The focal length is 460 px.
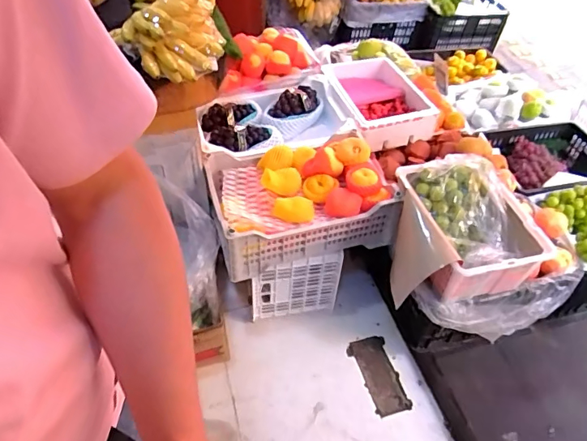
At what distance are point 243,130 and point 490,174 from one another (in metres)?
0.809

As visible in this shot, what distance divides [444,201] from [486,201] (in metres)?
0.113

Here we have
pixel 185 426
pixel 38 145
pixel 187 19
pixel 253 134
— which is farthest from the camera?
pixel 253 134

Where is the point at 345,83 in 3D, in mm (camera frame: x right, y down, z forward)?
(213, -559, 1869)

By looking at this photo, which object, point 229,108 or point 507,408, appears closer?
point 507,408

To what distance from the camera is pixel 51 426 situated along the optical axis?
1.004ft

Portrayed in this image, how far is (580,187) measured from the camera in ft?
5.201

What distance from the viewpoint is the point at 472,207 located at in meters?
1.278

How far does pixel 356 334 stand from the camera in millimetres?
1607

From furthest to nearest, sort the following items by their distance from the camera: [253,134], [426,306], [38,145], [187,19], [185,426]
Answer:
[253,134] → [426,306] → [187,19] → [185,426] → [38,145]

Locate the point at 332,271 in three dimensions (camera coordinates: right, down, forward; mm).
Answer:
(127, 166, 1480)

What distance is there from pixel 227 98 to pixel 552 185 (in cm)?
121.7

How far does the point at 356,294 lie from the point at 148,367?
4.715ft

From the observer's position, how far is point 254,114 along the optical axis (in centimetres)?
168.9

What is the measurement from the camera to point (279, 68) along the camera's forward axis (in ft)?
6.015

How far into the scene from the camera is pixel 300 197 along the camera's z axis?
135.7 cm

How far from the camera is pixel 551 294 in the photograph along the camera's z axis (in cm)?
136.4

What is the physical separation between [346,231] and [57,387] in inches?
43.71

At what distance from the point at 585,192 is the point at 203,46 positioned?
1316mm

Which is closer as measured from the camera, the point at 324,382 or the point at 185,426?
the point at 185,426

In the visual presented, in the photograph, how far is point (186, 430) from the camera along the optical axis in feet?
1.103

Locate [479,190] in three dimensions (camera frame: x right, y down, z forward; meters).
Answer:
(0.518, -0.085, 1.280)

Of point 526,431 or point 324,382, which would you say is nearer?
point 526,431
